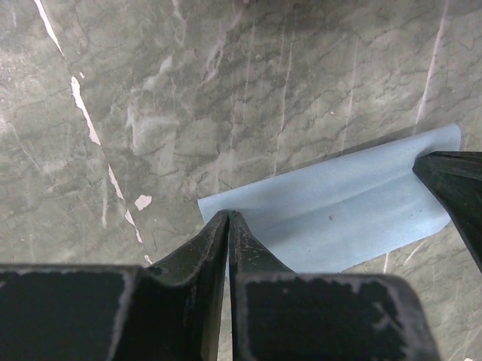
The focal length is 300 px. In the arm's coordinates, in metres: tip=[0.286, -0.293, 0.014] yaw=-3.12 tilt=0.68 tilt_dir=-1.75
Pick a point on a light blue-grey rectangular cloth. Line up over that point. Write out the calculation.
Light blue-grey rectangular cloth: pixel (328, 216)
Where the gripper would land: (241, 216)
Error right in the image ≈ 0.048 m
Error up in the image ≈ -0.002 m
Image right, in the arm's axes = (cos(yaw), sin(yaw)) = (cos(-3.12), sin(-3.12)) = (-1.000, -0.022)
Image up, in the arm's axes = (-sin(yaw), cos(yaw)) = (0.022, -1.000)
Move = error right × image right + error up × image up = 0.048 × (-1.000, -0.022) + (-0.002) × (0.022, -1.000) = (-0.048, 0.001) m
New position = tip + move = (0.286, -0.293) + (-0.048, 0.001) = (0.238, -0.292) m
Length of the move = √((-0.048)² + 0.001²) = 0.048 m
Lined up already (within 0.02 m)? 0.048 ≥ 0.02, so no
